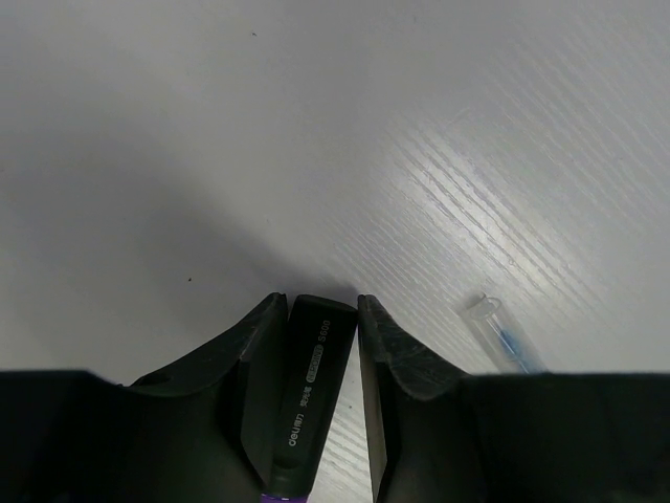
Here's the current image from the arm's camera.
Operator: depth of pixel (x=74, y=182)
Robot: ~0.135 m
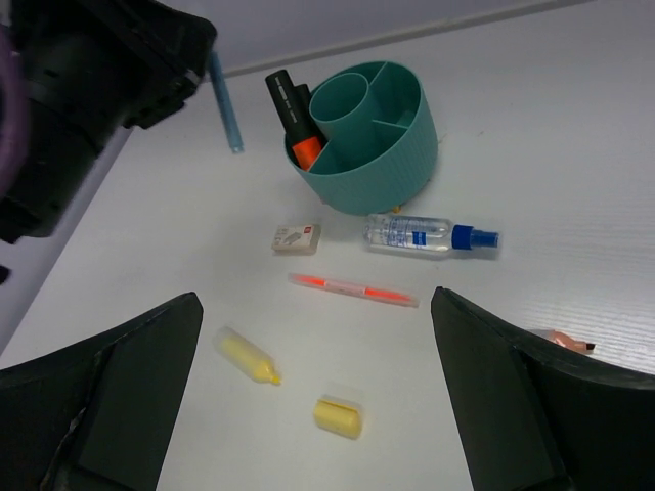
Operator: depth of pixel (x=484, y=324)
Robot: ~0.105 m
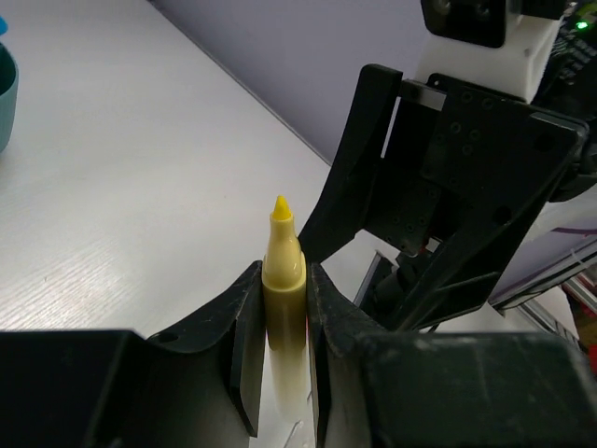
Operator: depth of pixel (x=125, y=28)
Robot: ~0.634 m
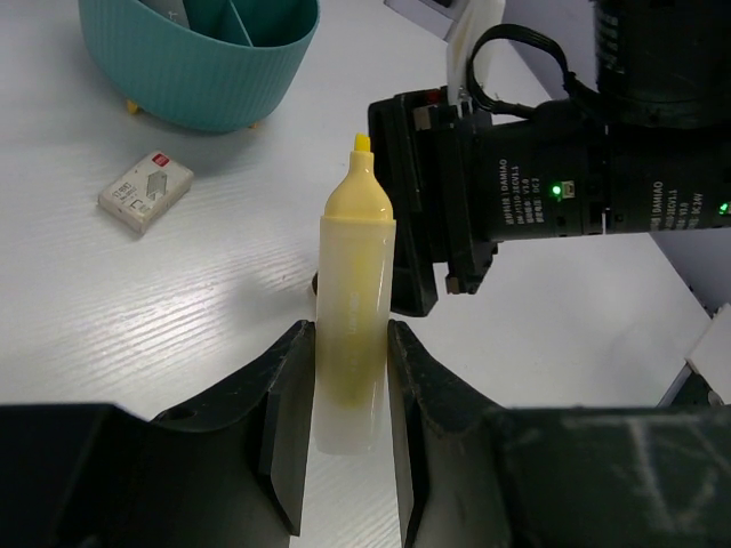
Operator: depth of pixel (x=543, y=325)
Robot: ~0.429 m
